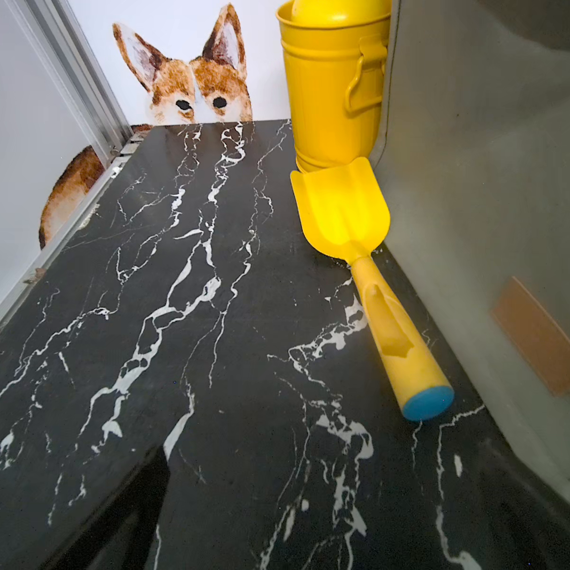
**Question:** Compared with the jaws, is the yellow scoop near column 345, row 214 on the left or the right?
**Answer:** right

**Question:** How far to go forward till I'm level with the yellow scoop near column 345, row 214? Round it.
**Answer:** 18 centimetres

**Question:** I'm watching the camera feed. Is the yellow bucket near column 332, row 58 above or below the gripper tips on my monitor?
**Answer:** above

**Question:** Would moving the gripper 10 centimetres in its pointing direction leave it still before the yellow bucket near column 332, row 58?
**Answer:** yep

